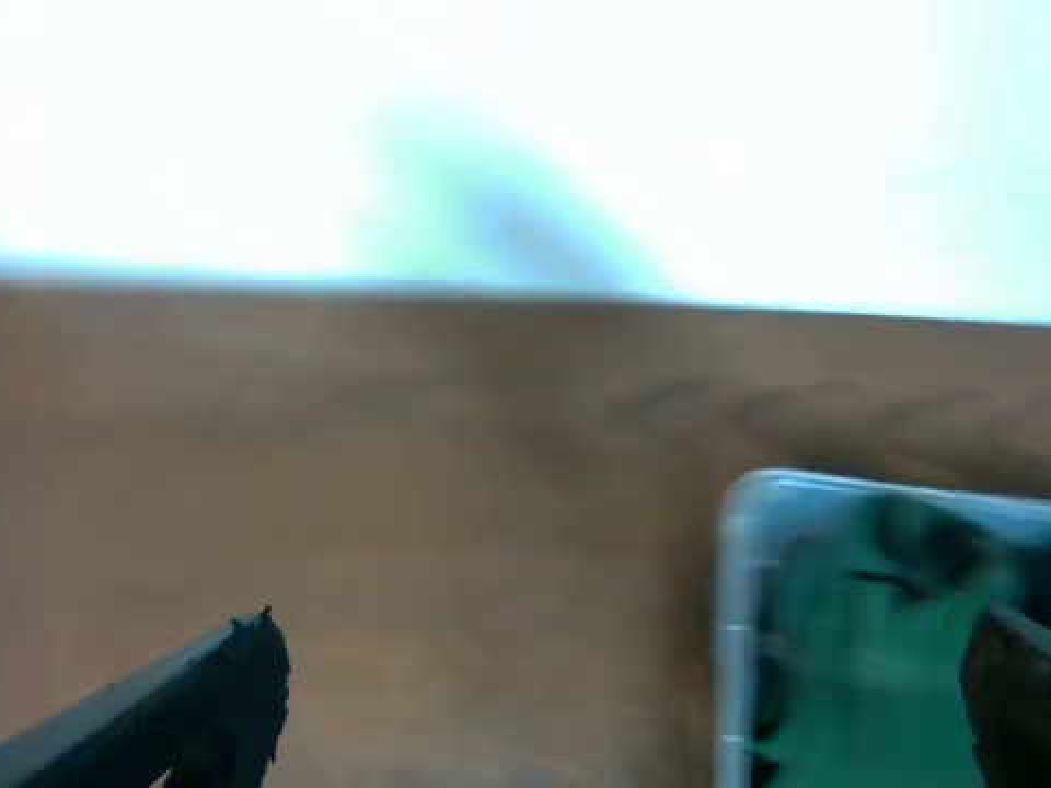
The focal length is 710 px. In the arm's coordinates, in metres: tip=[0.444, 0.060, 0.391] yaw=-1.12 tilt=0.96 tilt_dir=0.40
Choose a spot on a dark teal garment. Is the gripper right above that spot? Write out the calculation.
Dark teal garment: at (883, 589)
Going straight down, the gripper lands at: (560, 754)
Gap right in the picture: about 0.168 m
Gap up in the picture: about 0.076 m
Picture right, in the arm's axes = (cos(yaw), sin(yaw)) = (cos(-1.12), sin(-1.12)) = (0.436, -0.900)
Picture up, in the arm's axes = (-sin(yaw), cos(yaw)) = (0.900, 0.436)
Move = gap right * picture right + gap up * picture up = 0.168 * (0.436, -0.900) + 0.076 * (0.900, 0.436) = (0.142, -0.118) m
Goal = tip + move = (0.444, 0.060) + (0.142, -0.118) = (0.586, -0.058) m
Distance to move = sqrt(0.142^2 + (-0.118)^2) = 0.185 m
Lined up (within 0.02 m)? 0.185 >= 0.02, so no
